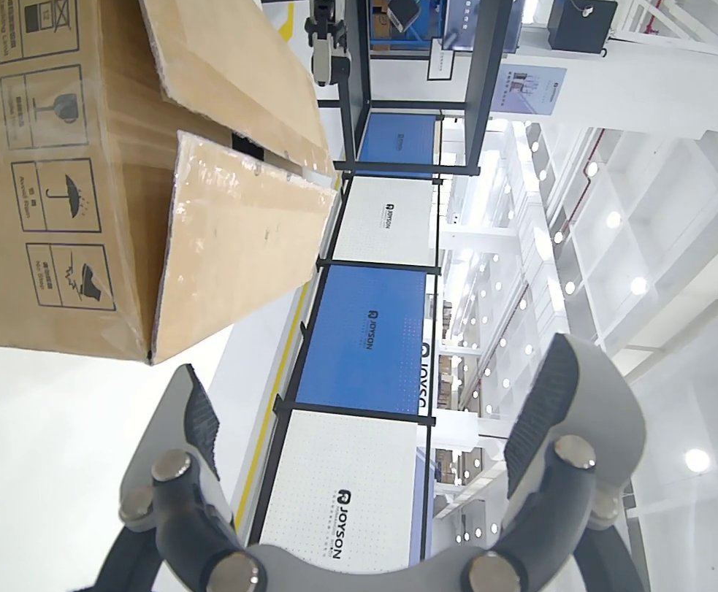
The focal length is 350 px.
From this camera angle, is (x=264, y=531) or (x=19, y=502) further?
(x=264, y=531)

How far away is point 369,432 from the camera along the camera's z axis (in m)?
2.413

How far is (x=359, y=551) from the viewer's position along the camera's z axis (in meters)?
1.968

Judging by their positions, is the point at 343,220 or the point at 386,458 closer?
the point at 386,458

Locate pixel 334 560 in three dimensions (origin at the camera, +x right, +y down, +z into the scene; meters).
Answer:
(-0.164, 1.586, 1.942)

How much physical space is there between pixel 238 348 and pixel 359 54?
5.029 feet

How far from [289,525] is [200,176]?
2.436 meters

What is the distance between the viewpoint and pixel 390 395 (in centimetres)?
256.8

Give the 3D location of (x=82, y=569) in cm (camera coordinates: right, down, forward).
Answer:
(-27.6, 27.0, 32.1)

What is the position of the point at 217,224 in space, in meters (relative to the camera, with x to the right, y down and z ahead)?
(-0.096, -0.044, 0.241)

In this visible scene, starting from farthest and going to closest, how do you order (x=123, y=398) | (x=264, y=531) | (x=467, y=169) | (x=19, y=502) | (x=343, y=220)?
(x=343, y=220), (x=264, y=531), (x=467, y=169), (x=123, y=398), (x=19, y=502)

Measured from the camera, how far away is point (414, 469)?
224.1 cm

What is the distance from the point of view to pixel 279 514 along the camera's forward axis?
2133 mm

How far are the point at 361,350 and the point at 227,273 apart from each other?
2.590 meters

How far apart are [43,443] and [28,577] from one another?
0.114 meters

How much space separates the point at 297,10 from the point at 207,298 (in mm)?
2742

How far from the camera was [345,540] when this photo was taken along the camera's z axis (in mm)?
2009

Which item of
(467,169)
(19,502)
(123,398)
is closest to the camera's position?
(19,502)

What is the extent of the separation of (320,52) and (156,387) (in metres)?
0.460

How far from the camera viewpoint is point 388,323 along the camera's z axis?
2923 millimetres

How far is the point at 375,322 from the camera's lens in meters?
2.940

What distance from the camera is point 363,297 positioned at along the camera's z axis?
3.085 meters

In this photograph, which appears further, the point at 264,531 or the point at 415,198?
the point at 415,198
